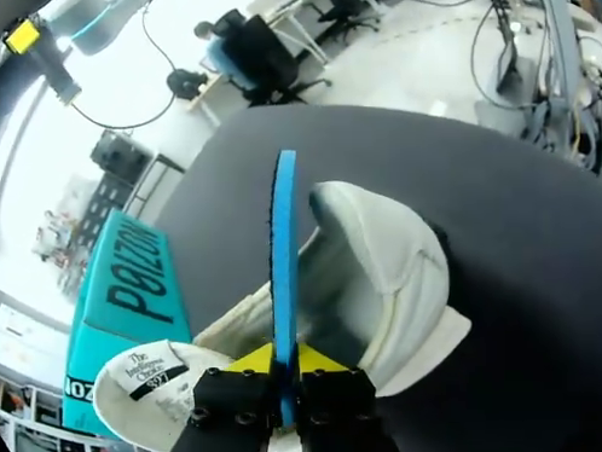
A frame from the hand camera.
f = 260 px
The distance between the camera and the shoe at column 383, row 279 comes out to 103 mm.
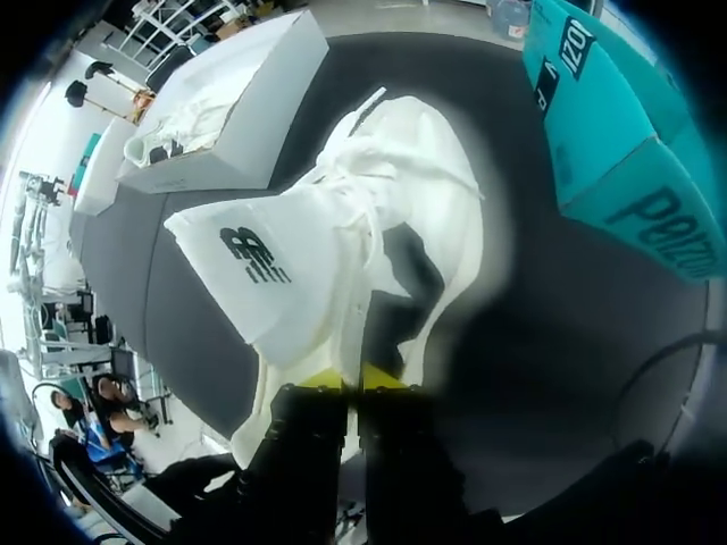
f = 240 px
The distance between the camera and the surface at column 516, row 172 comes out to 190 mm.
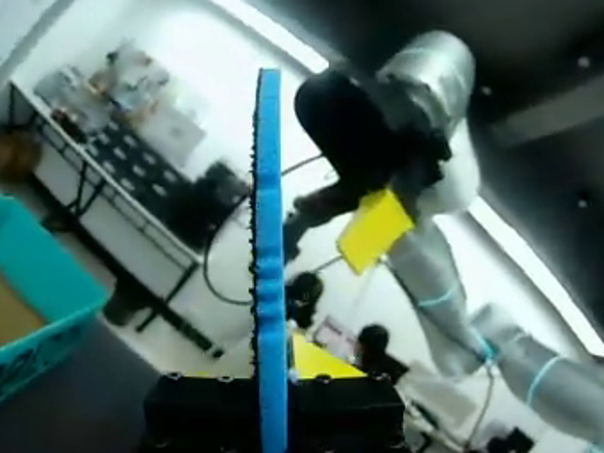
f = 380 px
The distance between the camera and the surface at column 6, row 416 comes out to 344 mm.
